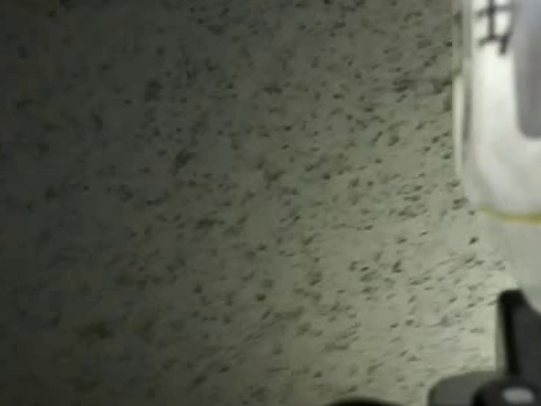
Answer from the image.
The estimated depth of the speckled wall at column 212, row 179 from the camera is 48.0 centimeters.
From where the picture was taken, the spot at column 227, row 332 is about 47.2 centimeters away.
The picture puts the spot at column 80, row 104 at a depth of 50.4 centimeters.
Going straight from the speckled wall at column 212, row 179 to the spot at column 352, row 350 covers 10.6 centimeters.
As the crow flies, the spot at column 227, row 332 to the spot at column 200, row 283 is 2.7 centimeters.
